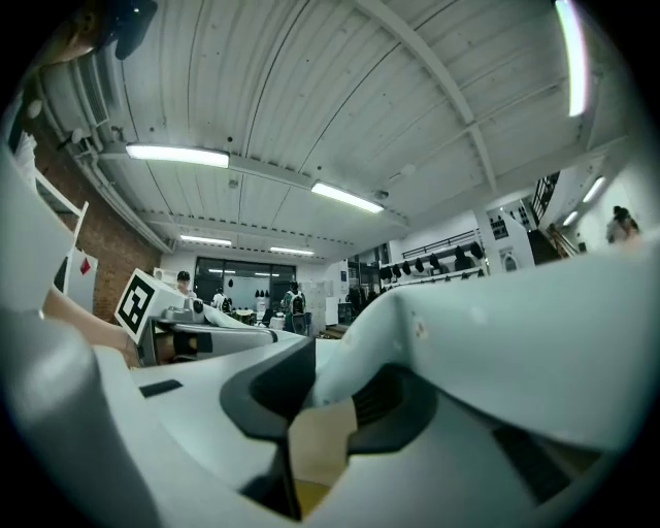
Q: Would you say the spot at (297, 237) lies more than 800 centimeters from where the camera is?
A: no
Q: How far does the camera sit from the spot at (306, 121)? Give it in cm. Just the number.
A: 127.9
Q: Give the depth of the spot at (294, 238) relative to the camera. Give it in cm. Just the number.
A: 405.0
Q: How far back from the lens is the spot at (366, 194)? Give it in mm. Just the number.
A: 2548
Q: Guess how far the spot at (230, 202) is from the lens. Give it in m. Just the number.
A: 2.485
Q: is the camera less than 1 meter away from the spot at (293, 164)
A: no
